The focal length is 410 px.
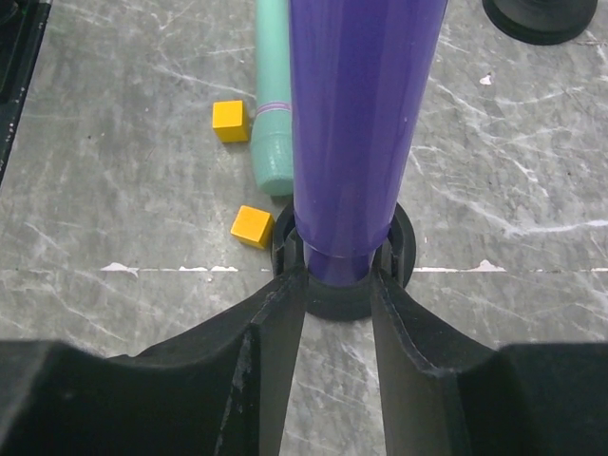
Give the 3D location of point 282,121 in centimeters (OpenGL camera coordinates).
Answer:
(-1.6, 8.5, -33.1)

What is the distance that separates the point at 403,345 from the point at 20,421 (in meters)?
0.061

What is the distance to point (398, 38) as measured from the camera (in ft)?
0.253

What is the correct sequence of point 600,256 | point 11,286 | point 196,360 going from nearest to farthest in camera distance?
1. point 196,360
2. point 600,256
3. point 11,286

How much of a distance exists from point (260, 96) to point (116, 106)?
0.481 feet

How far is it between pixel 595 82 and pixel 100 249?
46.6 cm

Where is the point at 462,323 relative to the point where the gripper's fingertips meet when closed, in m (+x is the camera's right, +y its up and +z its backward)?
(0.111, -0.056, -0.158)

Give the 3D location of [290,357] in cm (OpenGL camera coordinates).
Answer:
(-0.4, -4.3, -13.8)

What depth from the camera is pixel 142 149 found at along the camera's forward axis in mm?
385

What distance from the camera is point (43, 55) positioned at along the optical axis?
0.429 meters

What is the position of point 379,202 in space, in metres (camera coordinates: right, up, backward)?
(0.021, 0.007, -0.115)

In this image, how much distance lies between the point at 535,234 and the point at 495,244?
3.5 cm

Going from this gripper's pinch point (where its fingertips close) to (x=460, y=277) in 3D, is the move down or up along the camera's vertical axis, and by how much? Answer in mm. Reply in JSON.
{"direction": "down", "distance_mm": 22}

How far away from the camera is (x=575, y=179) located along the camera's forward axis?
330 mm

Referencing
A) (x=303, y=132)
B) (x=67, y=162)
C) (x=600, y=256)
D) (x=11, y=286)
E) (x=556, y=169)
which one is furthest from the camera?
(x=67, y=162)

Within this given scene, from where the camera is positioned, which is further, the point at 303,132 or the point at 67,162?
the point at 67,162

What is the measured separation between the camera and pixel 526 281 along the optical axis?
12.21 inches

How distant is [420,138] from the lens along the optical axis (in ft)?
1.174

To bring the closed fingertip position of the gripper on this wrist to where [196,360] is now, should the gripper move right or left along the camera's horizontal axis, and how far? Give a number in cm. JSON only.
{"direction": "left", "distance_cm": 2.8}

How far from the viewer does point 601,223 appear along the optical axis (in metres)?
0.316

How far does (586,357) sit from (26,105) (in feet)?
1.609

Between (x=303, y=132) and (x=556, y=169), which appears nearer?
(x=303, y=132)

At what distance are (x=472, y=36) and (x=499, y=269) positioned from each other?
0.755ft

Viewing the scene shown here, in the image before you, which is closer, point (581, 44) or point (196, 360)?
point (196, 360)

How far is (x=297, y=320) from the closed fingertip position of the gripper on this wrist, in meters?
0.023

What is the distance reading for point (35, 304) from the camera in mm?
352

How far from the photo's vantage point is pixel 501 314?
0.305 meters
